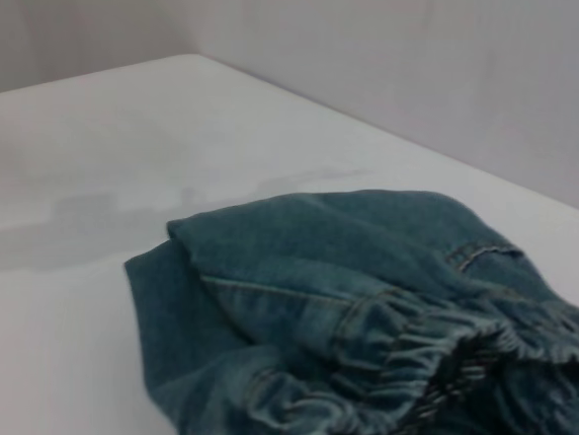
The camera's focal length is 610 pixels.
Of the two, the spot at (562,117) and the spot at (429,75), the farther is the spot at (429,75).
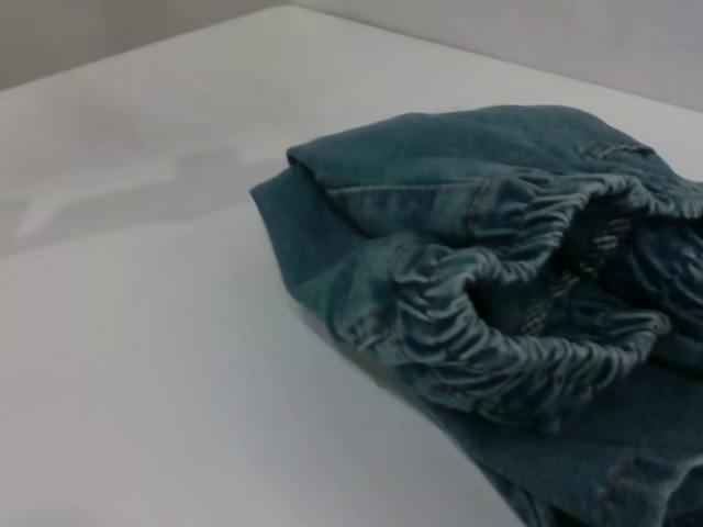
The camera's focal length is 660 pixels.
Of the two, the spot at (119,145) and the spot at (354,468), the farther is the spot at (119,145).
